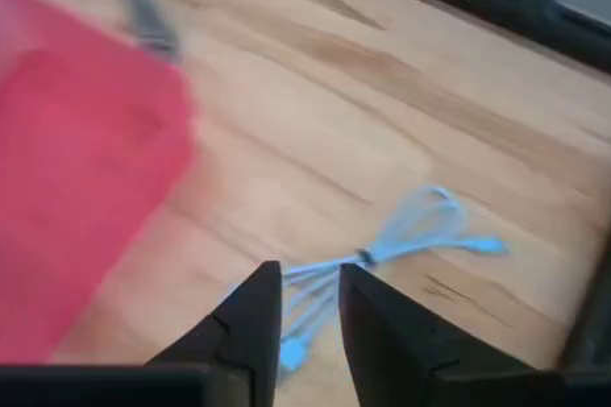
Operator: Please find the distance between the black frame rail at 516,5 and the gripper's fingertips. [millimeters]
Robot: 293 millimetres
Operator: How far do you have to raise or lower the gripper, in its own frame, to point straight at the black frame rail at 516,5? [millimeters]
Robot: up 81 millimetres
